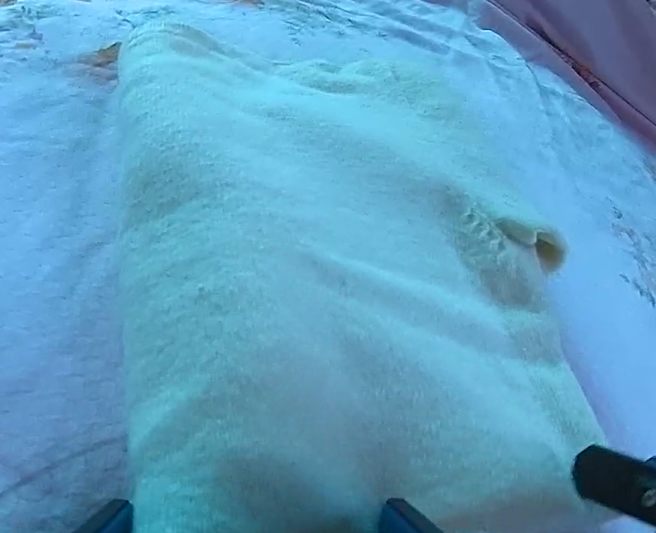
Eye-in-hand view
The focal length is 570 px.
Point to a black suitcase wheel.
not in view
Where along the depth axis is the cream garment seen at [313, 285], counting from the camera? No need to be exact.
176 mm
